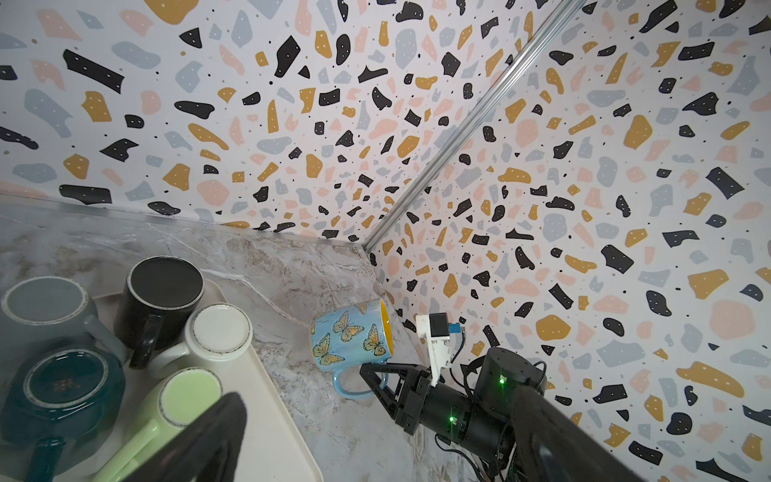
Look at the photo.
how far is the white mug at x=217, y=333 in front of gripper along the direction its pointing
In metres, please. About 0.20 metres
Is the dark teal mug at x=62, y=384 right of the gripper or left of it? Left
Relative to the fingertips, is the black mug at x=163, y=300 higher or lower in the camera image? Higher
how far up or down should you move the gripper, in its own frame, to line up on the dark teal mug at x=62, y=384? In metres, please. Down 0.10 metres
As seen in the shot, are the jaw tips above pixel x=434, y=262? No
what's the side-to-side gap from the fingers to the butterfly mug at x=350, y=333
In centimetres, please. Left 4 centimetres
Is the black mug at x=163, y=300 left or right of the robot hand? Left
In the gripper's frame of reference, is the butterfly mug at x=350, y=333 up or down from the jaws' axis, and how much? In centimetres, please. Down 18 centimetres
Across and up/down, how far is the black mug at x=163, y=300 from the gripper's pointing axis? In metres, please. Left 0.26 metres and down 0.10 metres
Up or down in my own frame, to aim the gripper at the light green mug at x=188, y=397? Down
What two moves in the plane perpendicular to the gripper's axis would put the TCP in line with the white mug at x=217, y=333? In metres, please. Left 0.21 metres and down 0.16 metres
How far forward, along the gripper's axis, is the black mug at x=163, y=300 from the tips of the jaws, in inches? About 8 inches
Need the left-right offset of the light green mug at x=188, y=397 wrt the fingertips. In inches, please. Left 8 inches
